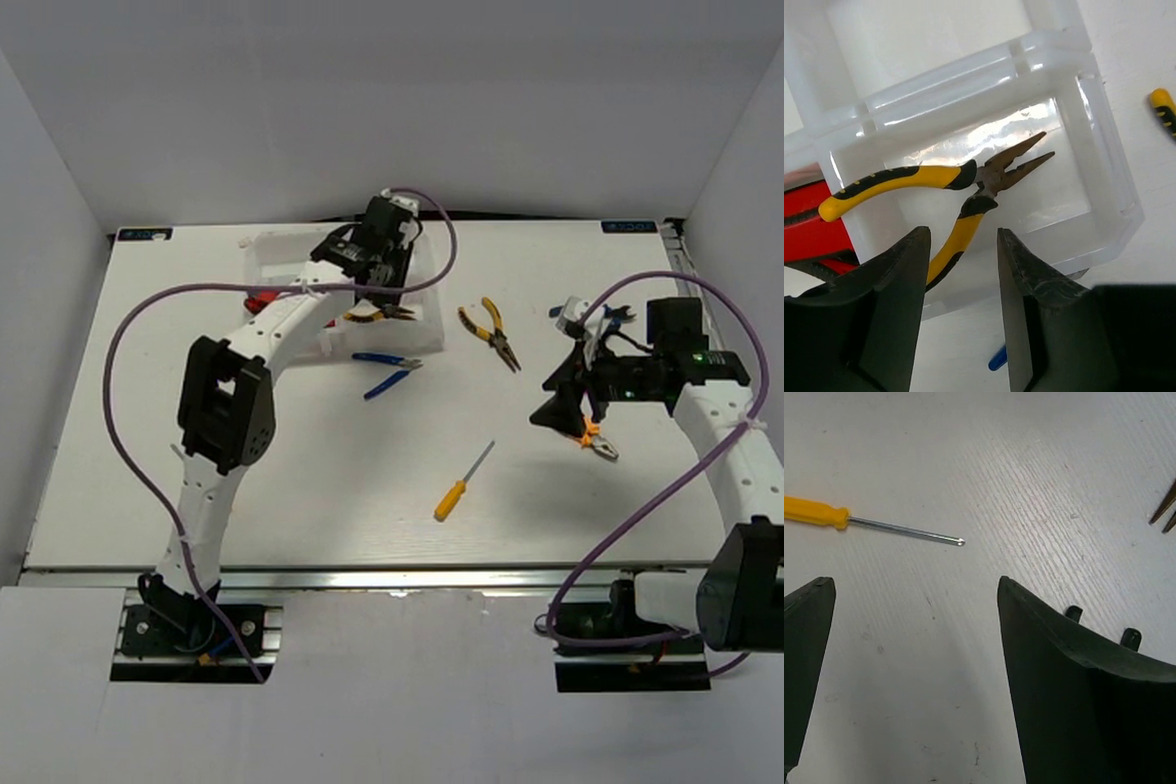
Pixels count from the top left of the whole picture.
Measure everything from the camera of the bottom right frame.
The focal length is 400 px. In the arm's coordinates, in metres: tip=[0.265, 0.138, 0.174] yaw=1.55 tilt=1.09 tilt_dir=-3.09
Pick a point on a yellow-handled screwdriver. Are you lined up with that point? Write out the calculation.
Yellow-handled screwdriver: pixel (860, 519)
Spot straight below the gripper: (950, 607)
Offset right in the picture ≈ -0.073 m
Offset up in the picture ≈ 0.069 m
Picture right, in the arm's axes = (cos(yaw), sin(yaw)) = (cos(1.55), sin(1.55)) = (0.021, 1.000)
Picture up, in the arm's axes = (-sin(yaw), cos(yaw)) = (-1.000, 0.021)
Move = offset right × picture right + offset up × picture up = -0.073 × (0.021, 1.000) + 0.069 × (-1.000, 0.021) = (-0.071, -0.072) m
Target = tip + move = (0.265, 0.138) + (-0.071, -0.072) = (0.194, 0.066) m
Distance to move = √((-0.071)² + (-0.072)²) = 0.101 m
Lined up (within 0.02 m)? 0.101 ≥ 0.02, so no
